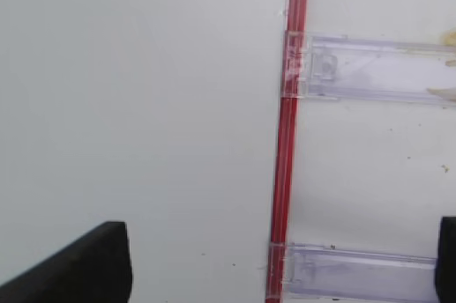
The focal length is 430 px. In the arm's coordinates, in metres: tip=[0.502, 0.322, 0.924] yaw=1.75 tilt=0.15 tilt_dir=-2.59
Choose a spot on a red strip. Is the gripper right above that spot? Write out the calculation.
Red strip: pixel (281, 183)
Where the gripper would land: (293, 136)
Gap right in the image: about -0.009 m
Gap up in the image: about -0.032 m
Image right, in the arm's axes = (cos(yaw), sin(yaw)) = (cos(1.75), sin(1.75)) = (-0.178, 0.984)
Image up, in the arm's axes = (-sin(yaw), cos(yaw)) = (-0.984, -0.178)
Move = gap right * image right + gap up * image up = -0.009 * (-0.178, 0.984) + (-0.032) * (-0.984, -0.178) = (0.033, -0.003) m
Goal = tip + move = (0.502, 0.322) + (0.033, -0.003) = (0.535, 0.319) m
Length of the move = sqrt(0.033^2 + (-0.003)^2) = 0.033 m
Lined up (within 0.02 m)? 0.033 >= 0.02, so no
